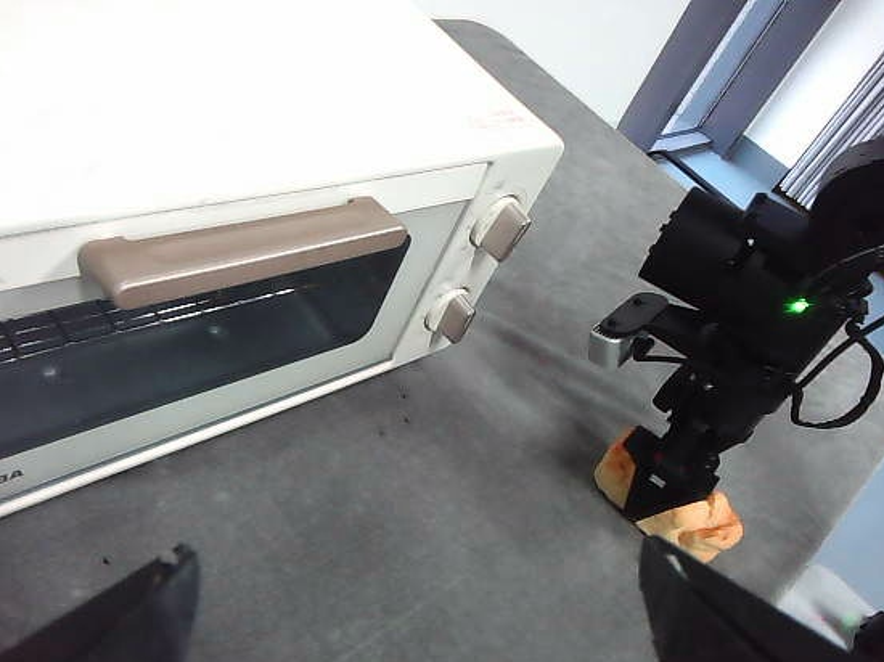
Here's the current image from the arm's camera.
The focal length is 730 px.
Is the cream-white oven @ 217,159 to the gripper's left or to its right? Left
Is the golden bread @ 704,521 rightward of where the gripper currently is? Yep
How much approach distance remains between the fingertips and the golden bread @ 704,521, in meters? About 0.333m
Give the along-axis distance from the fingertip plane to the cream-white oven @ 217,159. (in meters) About 0.197m
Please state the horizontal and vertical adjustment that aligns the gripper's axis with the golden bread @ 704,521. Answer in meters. 0.192m right, 0.191m down
